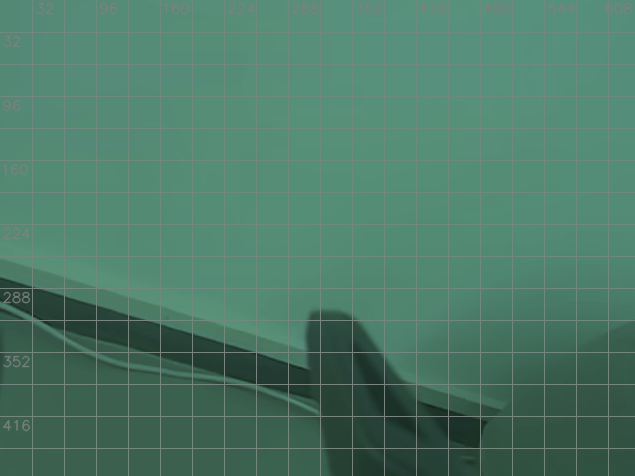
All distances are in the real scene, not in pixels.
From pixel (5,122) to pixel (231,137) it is 20 cm.
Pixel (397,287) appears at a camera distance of 80 cm.
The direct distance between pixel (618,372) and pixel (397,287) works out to 22 cm.
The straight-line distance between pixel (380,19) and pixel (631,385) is 35 cm.
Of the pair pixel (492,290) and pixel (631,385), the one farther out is pixel (492,290).
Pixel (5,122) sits 63 cm from the camera.
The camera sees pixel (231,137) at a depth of 67 cm.
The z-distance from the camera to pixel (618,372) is 66 cm.
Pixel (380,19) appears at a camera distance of 62 cm.
